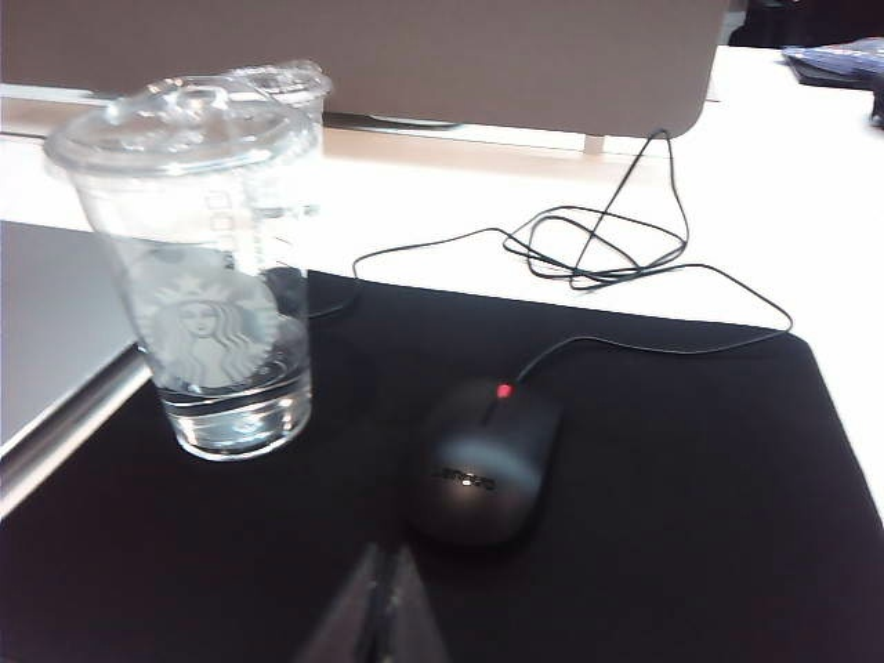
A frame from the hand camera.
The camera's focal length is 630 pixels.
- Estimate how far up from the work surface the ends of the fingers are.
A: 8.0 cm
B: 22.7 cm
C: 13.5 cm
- C
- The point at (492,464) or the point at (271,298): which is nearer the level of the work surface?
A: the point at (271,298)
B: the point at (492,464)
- B
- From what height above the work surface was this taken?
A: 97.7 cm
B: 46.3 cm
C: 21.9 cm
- C
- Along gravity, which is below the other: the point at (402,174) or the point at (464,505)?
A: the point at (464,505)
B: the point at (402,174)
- B
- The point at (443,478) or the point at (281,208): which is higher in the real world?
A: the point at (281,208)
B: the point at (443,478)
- A
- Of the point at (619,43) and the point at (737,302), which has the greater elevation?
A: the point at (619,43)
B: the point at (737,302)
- A
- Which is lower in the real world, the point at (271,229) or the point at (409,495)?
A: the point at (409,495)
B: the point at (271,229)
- A
